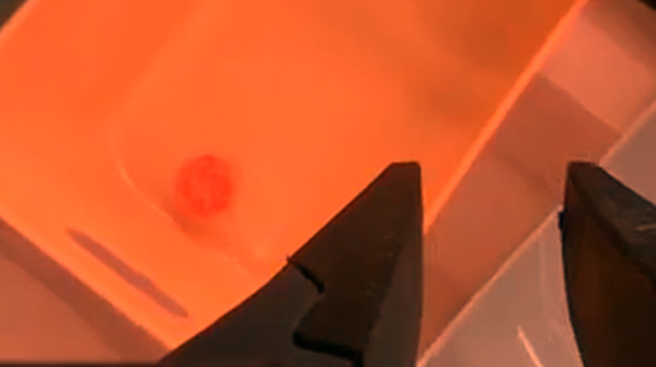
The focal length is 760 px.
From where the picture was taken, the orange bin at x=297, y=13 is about 31 cm away.
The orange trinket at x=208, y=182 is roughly 2 cm across.
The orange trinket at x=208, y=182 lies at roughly 29 cm from the camera.
